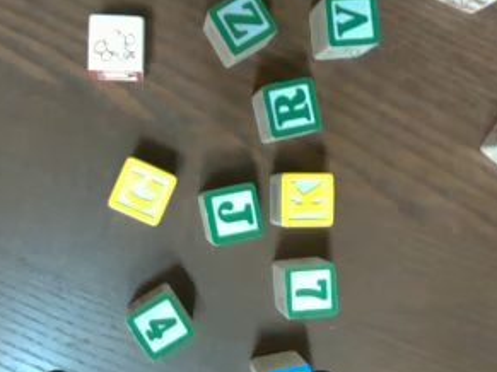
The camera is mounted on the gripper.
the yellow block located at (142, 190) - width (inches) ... 1.2
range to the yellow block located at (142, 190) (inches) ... 12.1
